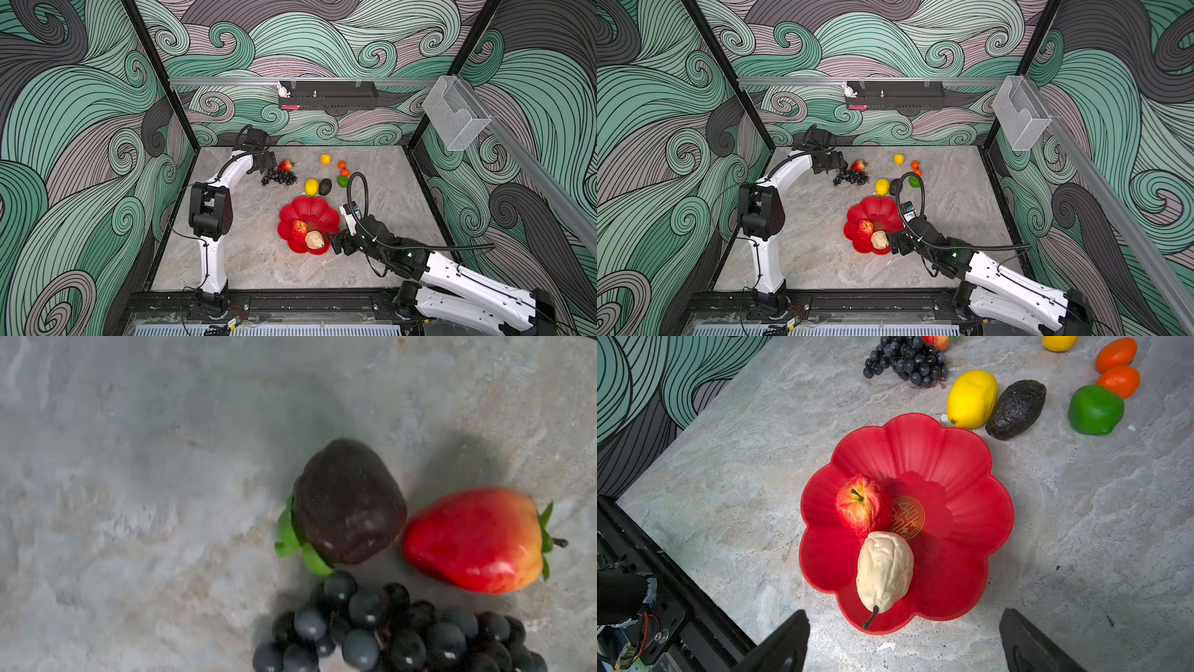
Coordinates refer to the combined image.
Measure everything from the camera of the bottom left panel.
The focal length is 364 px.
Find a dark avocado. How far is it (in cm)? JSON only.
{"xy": [346, 501], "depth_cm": 16.7}
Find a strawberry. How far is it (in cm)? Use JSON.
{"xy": [476, 540], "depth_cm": 19.2}
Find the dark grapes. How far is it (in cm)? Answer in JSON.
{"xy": [409, 653], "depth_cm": 16.9}
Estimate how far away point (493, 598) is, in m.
0.239
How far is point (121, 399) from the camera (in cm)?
20.6
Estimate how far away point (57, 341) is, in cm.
20.2
